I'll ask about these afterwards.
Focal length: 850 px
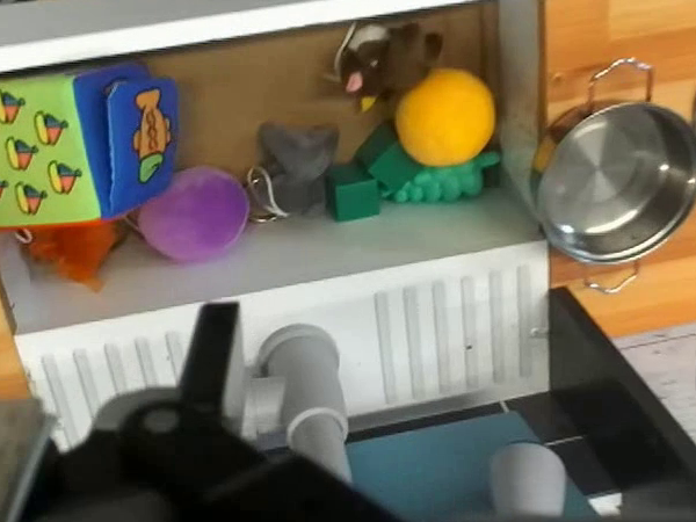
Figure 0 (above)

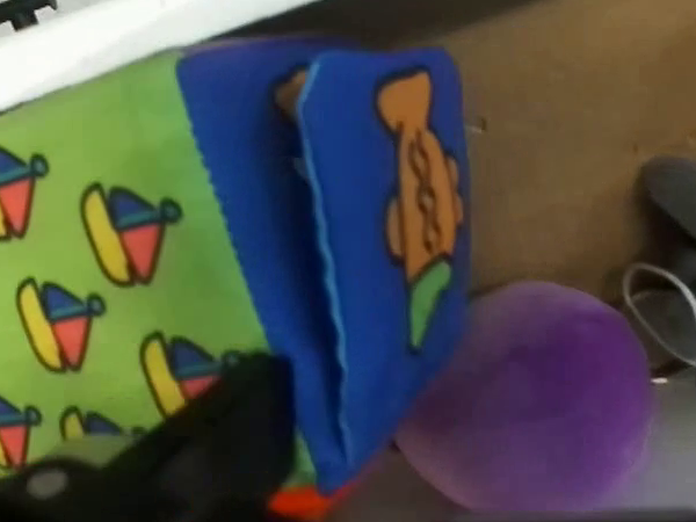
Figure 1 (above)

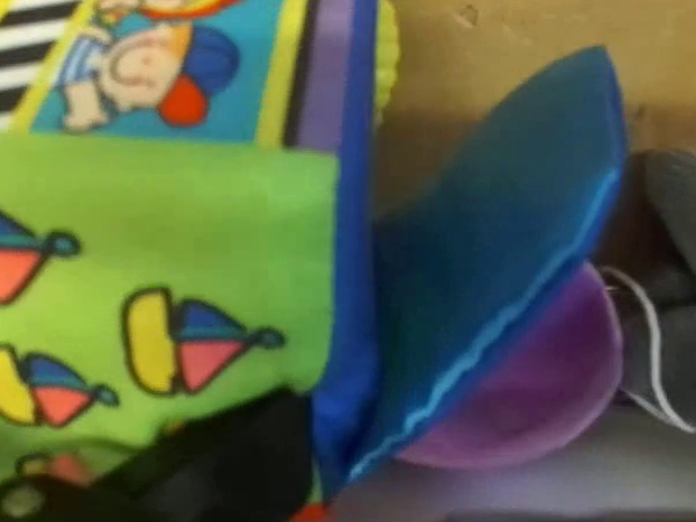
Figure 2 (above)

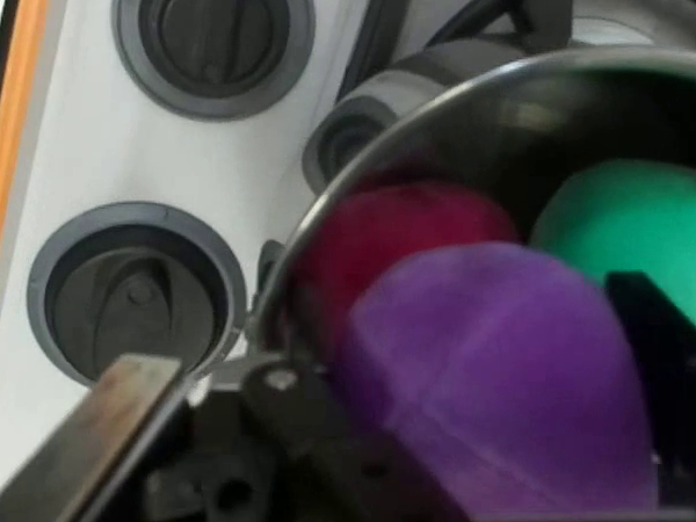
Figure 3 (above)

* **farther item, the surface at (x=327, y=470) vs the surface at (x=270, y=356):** The surface at (x=270, y=356).
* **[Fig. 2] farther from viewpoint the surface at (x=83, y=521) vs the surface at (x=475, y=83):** The surface at (x=475, y=83).
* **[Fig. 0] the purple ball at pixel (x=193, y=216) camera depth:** 529 mm.
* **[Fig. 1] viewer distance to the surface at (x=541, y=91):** 225 mm.
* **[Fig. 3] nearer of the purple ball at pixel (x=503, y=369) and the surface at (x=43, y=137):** The purple ball at pixel (x=503, y=369).
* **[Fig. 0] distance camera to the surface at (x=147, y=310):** 497 mm.
